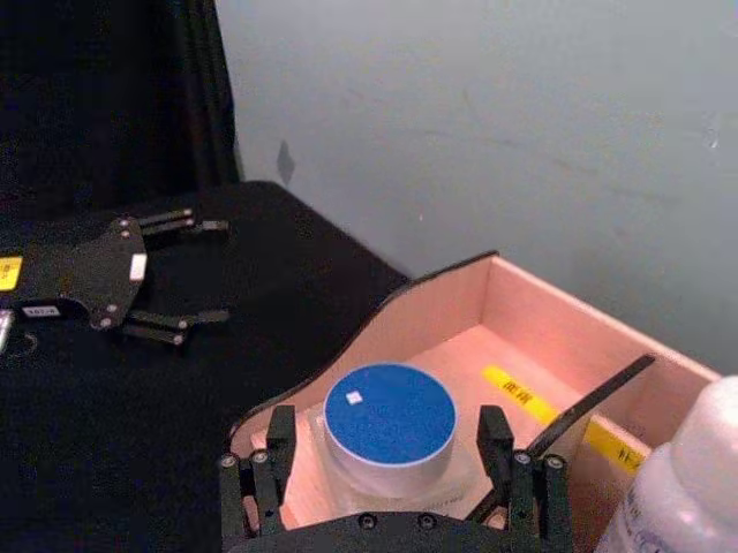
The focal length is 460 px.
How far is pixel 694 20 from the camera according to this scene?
235mm

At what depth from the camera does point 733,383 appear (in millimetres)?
122

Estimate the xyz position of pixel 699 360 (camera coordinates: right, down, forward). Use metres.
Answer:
(0.214, 0.054, 0.289)

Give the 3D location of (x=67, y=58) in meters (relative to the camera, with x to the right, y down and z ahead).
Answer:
(-0.476, -0.348, 0.716)

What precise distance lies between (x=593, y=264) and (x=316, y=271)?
312 mm

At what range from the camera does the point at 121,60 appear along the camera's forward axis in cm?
75.8

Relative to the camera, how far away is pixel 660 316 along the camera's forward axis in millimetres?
301

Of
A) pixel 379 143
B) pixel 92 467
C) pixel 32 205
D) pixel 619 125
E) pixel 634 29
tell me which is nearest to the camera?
pixel 634 29

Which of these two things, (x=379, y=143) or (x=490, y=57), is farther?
(x=379, y=143)

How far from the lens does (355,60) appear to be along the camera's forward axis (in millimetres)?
499

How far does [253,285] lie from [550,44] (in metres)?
0.373

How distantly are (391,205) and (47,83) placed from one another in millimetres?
609

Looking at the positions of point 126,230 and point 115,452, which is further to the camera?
point 115,452

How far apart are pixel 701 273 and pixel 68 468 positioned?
437mm

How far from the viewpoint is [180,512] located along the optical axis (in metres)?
0.290

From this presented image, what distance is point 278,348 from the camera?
16.86 inches

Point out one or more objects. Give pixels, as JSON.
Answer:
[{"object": "blue-lidded jar", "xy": [389, 430]}]

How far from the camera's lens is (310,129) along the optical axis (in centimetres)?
63.7
